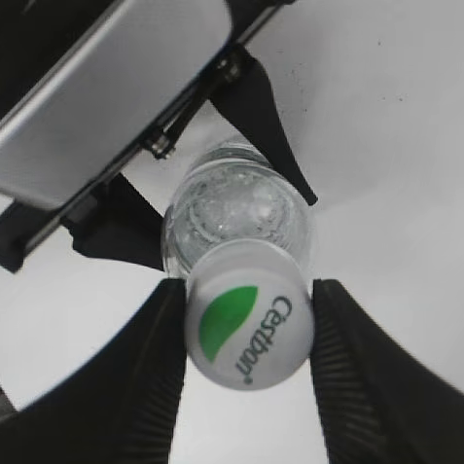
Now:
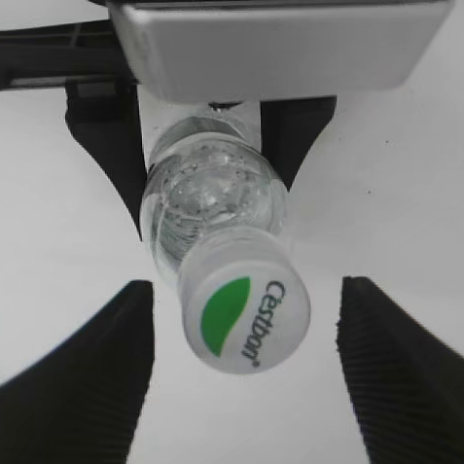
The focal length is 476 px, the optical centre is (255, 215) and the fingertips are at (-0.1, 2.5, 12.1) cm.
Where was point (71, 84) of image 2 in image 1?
[64, 218]
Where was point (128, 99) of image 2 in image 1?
[108, 199]
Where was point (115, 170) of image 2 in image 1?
[135, 252]
